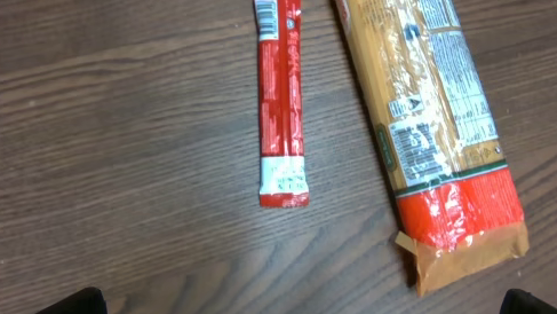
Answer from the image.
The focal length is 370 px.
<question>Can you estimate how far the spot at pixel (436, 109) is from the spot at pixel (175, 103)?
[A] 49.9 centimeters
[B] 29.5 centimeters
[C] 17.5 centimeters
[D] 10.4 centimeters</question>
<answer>[C] 17.5 centimeters</answer>
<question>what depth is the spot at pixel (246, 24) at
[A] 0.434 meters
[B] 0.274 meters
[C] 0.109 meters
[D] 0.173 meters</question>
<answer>[B] 0.274 meters</answer>
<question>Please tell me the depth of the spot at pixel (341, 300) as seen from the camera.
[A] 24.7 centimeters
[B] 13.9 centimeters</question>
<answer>[A] 24.7 centimeters</answer>
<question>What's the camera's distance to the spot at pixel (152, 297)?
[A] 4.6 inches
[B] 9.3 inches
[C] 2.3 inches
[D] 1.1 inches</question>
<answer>[B] 9.3 inches</answer>
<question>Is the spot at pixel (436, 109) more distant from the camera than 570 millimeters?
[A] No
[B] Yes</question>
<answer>[A] No</answer>
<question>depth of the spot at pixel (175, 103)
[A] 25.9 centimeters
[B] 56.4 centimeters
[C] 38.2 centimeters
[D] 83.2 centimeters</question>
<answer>[A] 25.9 centimeters</answer>
